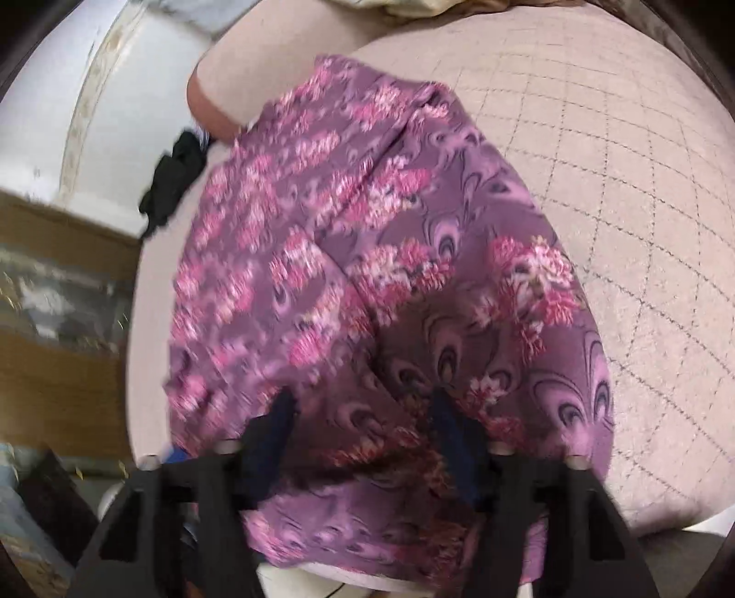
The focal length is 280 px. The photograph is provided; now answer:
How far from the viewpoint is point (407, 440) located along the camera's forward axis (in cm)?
13.4

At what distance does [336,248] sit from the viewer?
0.625ft

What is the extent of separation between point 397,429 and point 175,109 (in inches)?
37.84

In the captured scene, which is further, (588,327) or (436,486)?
(436,486)

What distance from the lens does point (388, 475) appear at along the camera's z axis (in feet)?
0.443

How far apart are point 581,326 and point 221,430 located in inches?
10.92

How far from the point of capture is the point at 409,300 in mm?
158

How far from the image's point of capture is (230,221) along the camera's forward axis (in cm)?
28.3

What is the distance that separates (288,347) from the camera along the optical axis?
0.188 metres

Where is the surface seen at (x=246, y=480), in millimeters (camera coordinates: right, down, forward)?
(-36, 50, 71)

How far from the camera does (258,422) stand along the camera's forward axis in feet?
0.310

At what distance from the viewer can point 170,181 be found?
490 millimetres

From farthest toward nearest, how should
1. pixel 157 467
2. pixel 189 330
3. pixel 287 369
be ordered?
1. pixel 189 330
2. pixel 287 369
3. pixel 157 467

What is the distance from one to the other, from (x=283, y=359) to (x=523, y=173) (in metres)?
0.196

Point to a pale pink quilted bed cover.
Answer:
(620, 193)

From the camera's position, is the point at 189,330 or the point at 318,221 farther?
the point at 189,330

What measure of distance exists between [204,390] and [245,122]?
1.698ft

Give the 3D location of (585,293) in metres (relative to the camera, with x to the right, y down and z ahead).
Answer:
(0.105, -0.010, 0.104)
